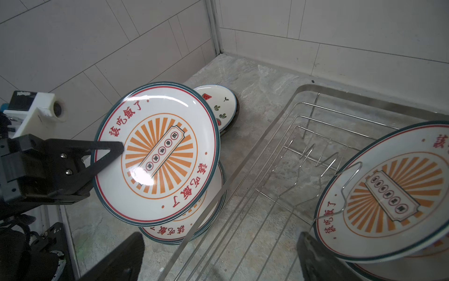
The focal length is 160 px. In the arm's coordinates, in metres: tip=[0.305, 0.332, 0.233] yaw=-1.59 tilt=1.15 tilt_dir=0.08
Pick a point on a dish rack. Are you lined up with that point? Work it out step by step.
Dish rack: at (315, 135)
Spot straight below the gripper: (244, 268)
Offset right in the image ≈ 0.191 m
Offset up in the image ≈ 0.228 m
Image right, in the arm's axes = (cos(yaw), sin(yaw)) = (cos(-1.59), sin(-1.59)) = (-0.019, -1.000)
Image up, in the arm's axes = (-sin(yaw), cos(yaw)) = (1.000, -0.019)
Move = offset right × image right + offset up × image up = 0.191 × (-0.019, -1.000) + 0.228 × (1.000, -0.019) = (0.224, -0.195) m
Goal = tip + move = (0.305, 0.332) + (0.224, -0.195) = (0.529, 0.137) m
Length of the move = √(0.224² + (-0.195)²) = 0.297 m
Lined up (within 0.02 m)? 0.297 ≥ 0.02, so no
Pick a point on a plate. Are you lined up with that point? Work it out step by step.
Plate: at (155, 182)
Spot straight below the gripper: (244, 268)
Offset right in the image ≈ -0.095 m
Offset up in the image ≈ 0.081 m
Image right, in the arm's axes = (cos(yaw), sin(yaw)) = (cos(-1.59), sin(-1.59)) = (-0.019, -1.000)
Image up, in the arm's axes = (-sin(yaw), cos(yaw)) = (1.000, -0.019)
Move = offset right × image right + offset up × image up = -0.095 × (-0.019, -1.000) + 0.081 × (1.000, -0.019) = (0.083, 0.093) m
Goal = tip + move = (0.305, 0.332) + (0.083, 0.093) = (0.388, 0.425) m
Length of the move = √(0.083² + 0.093²) = 0.125 m
Lined up (within 0.02 m)? 0.125 ≥ 0.02, so no
